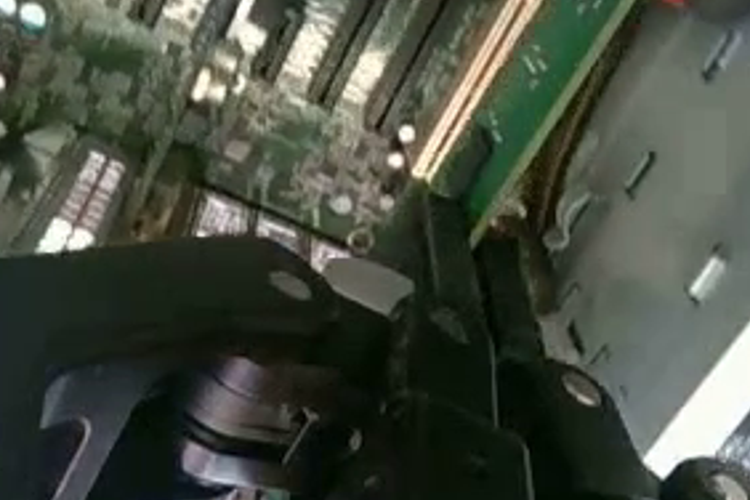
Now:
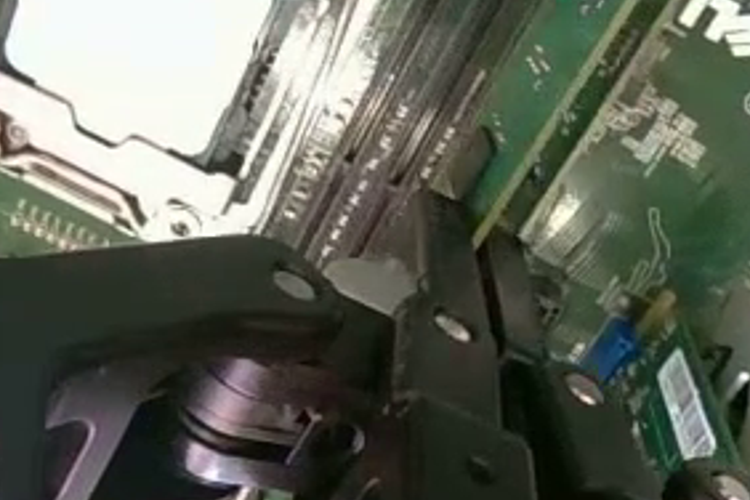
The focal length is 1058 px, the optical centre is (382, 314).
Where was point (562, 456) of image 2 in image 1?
on the gripper
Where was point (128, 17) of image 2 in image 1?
out of view
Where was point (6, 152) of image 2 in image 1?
out of view
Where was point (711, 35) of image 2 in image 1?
out of view
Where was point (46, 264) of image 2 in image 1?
on the gripper
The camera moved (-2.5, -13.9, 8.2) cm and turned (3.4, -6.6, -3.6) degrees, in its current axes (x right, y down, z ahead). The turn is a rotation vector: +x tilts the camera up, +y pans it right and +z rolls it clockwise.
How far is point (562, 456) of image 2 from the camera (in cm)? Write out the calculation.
In image 1: it moves with the camera, so can't triangulate
Estimated depth ≈ 11.6 cm
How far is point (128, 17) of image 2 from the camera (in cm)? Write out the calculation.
In image 1: out of view, so can't triangulate
Estimated depth ≈ 19.5 cm
